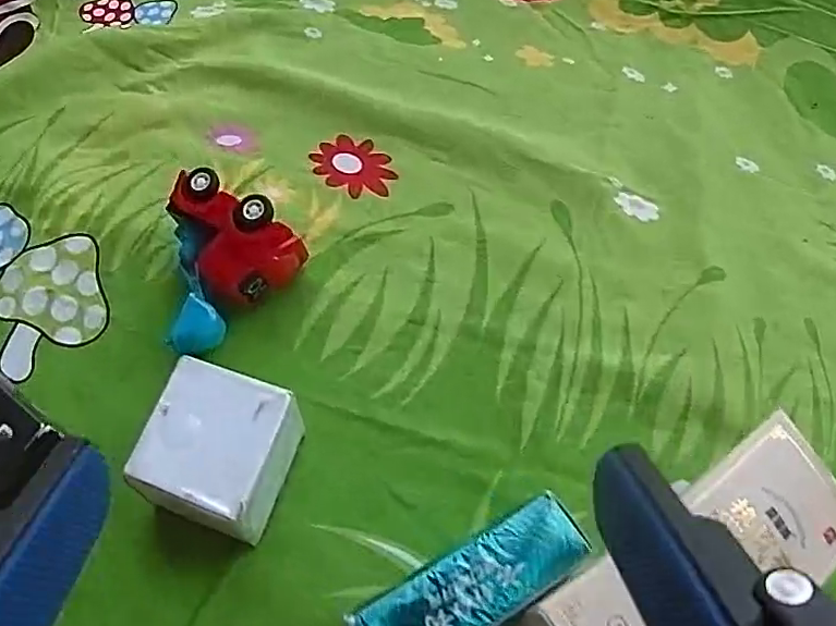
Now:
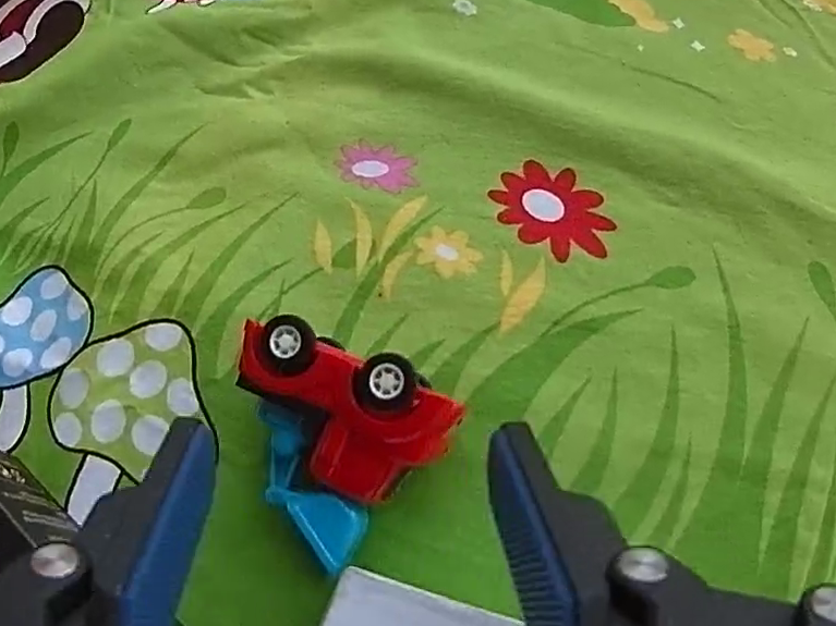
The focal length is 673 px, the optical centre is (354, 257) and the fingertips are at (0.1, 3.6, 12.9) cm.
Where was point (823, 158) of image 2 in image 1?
[576, 132]
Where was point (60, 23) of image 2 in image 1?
[15, 37]
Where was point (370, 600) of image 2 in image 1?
[195, 373]
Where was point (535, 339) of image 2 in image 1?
[330, 245]
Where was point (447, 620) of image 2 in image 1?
[244, 388]
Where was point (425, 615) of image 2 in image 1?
[230, 384]
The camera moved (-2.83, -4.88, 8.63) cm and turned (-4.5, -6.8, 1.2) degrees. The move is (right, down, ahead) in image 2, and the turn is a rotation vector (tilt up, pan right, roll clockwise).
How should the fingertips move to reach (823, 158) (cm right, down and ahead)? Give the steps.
Match in image 1: (576, 132)
Lens distortion: too large to triangulate
Estimated depth ≈ 19.4 cm
Right of the camera ≈ 16.6 cm
Down from the camera ≈ -3.5 cm
From the fingertips = (right, down, depth) − fingertips = (16.6, -3.5, 19.4) − (0.1, 3.6, 12.9) = (16.5, -7.1, 6.5) cm
Between the fingers? no
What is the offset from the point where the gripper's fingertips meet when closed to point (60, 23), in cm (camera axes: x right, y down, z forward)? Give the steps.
Match in image 1: (15, 37)
Lens distortion: too large to triangulate
Estimated depth ≈ 27.6 cm
Right of the camera ≈ -13.6 cm
Down from the camera ≈ -10.8 cm
From the fingertips = (right, down, depth) − fingertips = (-13.6, -10.8, 27.6) − (0.1, 3.6, 12.9) = (-13.7, -14.4, 14.7) cm
Between the fingers? no
